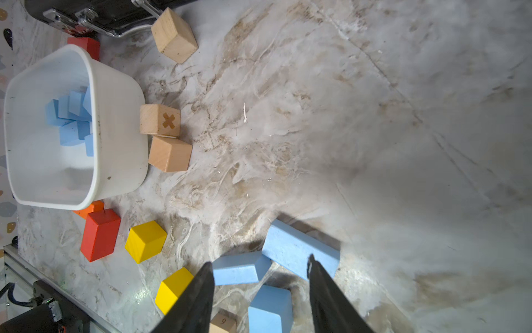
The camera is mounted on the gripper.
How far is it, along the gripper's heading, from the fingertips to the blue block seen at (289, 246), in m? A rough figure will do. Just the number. 0.05
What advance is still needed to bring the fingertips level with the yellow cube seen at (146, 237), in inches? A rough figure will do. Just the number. 4
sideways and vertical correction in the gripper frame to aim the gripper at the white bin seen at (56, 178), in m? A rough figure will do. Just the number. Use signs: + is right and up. [-0.35, -0.07]
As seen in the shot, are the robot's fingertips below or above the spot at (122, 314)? above
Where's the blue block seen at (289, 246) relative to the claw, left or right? right
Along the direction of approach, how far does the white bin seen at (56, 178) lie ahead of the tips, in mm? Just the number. 210
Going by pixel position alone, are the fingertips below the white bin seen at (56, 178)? yes
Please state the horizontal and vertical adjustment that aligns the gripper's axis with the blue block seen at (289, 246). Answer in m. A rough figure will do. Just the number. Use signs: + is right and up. [0.02, -0.04]
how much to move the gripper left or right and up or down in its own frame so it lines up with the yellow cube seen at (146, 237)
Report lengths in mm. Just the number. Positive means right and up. [-136, -80]
